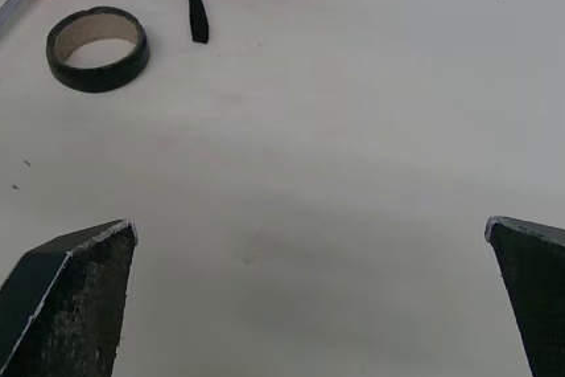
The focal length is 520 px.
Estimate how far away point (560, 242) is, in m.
0.078
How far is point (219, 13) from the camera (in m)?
0.254
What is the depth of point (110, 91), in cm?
22.4
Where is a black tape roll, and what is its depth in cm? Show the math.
Pixel: (102, 23)
Endpoints: (49, 62), (145, 38)
Span in pixels = √((145 − 49)² + (62 − 38)²) = 99 px
True span ≈ 4.2 cm
Depth = focal length × true span ÷ span in pixels = 520 × 4.2 ÷ 99 = 22.1 cm
